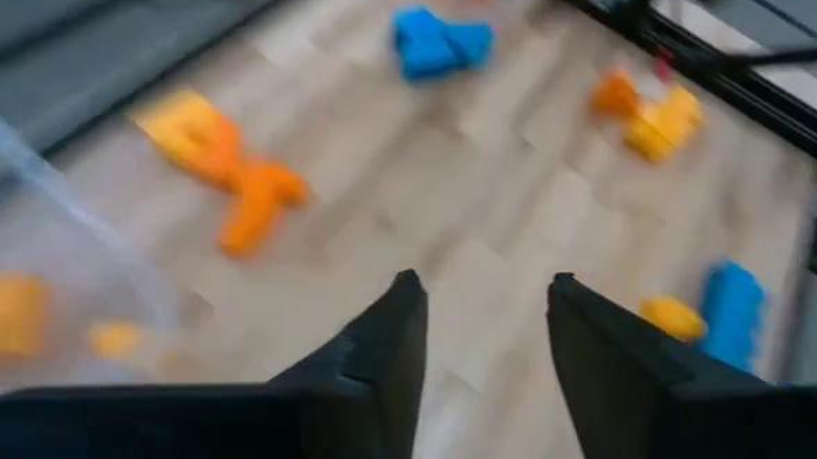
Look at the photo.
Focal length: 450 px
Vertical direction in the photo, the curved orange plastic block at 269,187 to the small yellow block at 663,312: down.
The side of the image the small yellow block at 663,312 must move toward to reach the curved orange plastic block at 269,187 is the left.
